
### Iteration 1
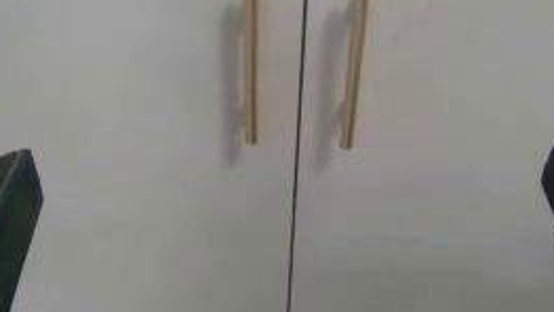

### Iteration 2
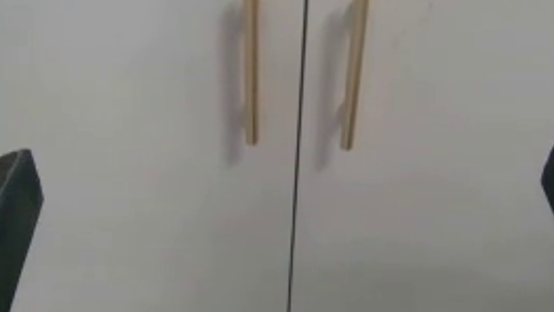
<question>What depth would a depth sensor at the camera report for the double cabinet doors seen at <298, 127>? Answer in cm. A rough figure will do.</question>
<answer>approx. 60 centimeters</answer>
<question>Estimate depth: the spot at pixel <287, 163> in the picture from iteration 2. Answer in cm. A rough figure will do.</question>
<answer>approx. 62 centimeters</answer>
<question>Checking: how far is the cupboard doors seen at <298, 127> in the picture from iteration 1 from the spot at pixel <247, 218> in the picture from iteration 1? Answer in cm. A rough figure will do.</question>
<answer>approx. 12 centimeters</answer>
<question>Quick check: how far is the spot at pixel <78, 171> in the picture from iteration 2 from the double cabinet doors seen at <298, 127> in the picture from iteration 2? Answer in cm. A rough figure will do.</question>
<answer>approx. 21 centimeters</answer>
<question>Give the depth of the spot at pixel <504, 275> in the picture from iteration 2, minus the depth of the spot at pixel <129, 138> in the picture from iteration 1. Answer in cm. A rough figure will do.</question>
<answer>9 centimeters</answer>
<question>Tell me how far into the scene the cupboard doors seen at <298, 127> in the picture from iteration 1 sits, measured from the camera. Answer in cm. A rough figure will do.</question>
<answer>approx. 59 centimeters</answer>
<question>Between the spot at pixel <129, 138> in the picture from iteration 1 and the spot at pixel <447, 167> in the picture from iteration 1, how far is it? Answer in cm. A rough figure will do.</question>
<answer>approx. 29 centimeters</answer>
